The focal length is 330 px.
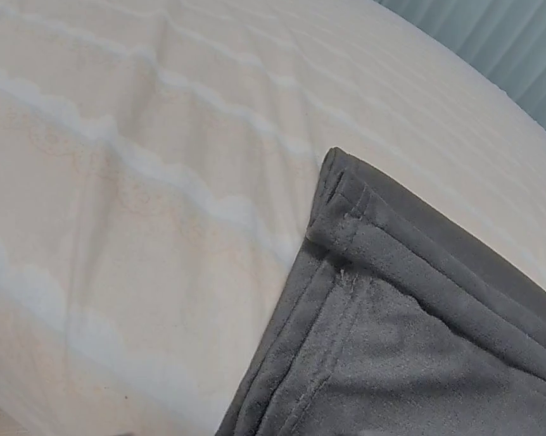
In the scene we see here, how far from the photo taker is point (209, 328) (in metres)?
0.11

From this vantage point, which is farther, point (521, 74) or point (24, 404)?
point (521, 74)

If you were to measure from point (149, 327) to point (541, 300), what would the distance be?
0.26m

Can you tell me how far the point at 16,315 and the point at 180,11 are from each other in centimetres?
30.4

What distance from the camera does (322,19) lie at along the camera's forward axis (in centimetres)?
47.0

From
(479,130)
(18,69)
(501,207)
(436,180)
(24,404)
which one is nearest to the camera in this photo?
(24,404)

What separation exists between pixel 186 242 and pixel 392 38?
2.196ft

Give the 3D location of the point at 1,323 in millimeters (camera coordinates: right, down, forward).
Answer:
(-99, 34, 92)

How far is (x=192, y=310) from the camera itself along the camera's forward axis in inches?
4.32

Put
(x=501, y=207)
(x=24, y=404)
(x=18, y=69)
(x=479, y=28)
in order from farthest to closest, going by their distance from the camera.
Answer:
(x=479, y=28) → (x=501, y=207) → (x=18, y=69) → (x=24, y=404)

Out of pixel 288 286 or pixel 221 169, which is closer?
pixel 288 286

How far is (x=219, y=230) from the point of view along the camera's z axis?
0.14 metres

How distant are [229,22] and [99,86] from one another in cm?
19.3

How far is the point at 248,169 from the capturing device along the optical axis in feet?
0.56

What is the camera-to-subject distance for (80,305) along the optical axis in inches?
3.81

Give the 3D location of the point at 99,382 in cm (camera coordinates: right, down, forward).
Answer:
(-5.7, 5.3, 9.0)

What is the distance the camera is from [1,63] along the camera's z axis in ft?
0.50

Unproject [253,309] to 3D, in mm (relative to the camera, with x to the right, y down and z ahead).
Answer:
(-7, 34, 118)

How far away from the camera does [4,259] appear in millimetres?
96

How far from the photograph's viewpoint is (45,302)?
94 millimetres

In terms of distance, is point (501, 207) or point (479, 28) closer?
point (501, 207)

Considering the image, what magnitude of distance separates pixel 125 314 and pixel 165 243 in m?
0.03

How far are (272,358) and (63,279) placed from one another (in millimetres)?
79
